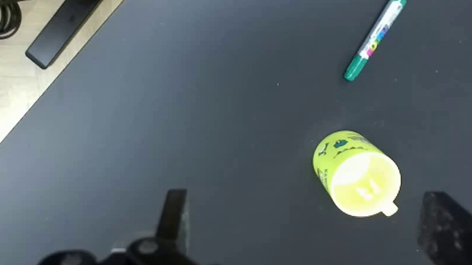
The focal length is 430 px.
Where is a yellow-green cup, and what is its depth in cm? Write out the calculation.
Location: (358, 173)
Edge pixels: (318, 146), (397, 209)
Span in the image = √((397 - 318)² + (209 - 146)²) = 101 px
True span ≈ 13.4 cm
Depth = focal length × true span / span in the image = 430 × 13.4 / 101 = 57.0 cm
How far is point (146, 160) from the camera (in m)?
0.60
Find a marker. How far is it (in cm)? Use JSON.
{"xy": [397, 1], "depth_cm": 53.4}
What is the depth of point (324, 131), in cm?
60.4
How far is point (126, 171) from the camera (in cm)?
61.0
